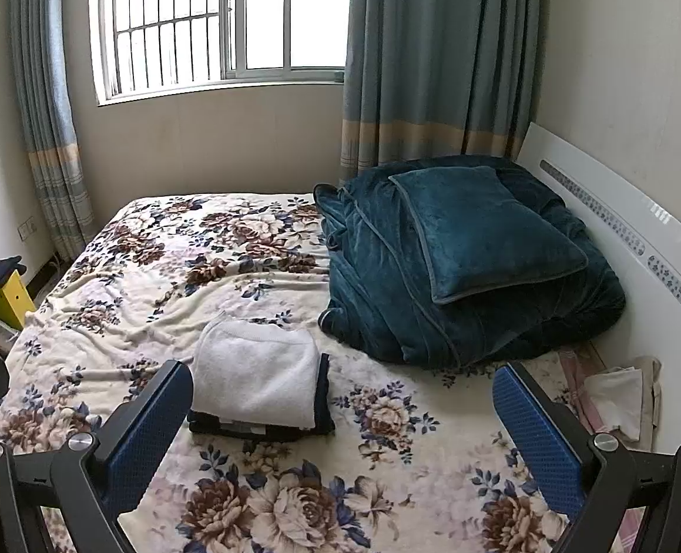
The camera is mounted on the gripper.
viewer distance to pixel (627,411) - 0.7 meters
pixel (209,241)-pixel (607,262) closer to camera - pixel (607,262)
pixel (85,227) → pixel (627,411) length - 2.7 meters
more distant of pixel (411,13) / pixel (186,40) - pixel (186,40)
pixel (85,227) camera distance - 1.8 meters
